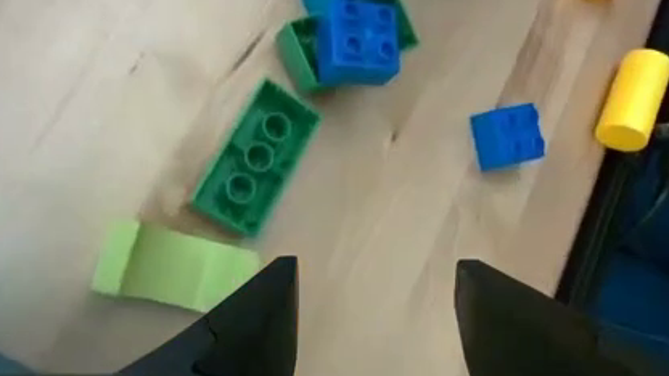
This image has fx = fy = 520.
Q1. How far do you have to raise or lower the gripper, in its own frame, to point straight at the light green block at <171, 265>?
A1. 1.9 inches down

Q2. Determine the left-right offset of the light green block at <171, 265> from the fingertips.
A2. 2.8 inches left

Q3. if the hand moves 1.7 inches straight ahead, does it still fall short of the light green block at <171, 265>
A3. yep

